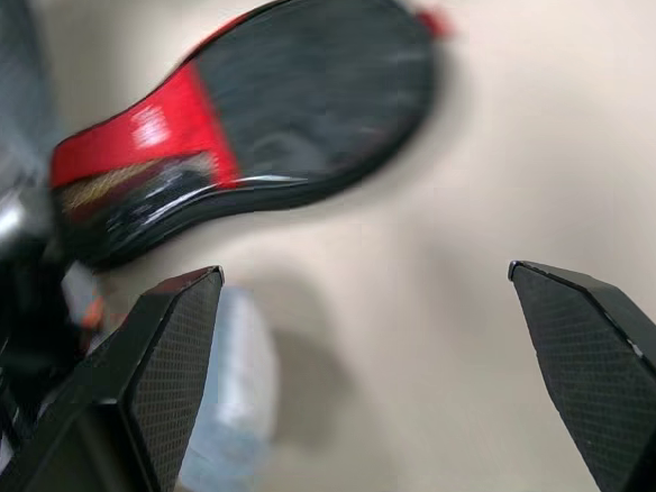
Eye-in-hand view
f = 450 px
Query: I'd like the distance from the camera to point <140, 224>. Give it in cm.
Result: about 23.8 cm
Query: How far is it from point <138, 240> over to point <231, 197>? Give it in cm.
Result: about 5.6 cm
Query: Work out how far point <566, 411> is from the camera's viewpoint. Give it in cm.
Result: about 8.3 cm
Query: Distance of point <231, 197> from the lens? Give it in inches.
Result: about 9.6 in
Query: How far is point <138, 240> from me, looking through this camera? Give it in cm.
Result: about 23.9 cm
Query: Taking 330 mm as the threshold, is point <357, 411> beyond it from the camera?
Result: no
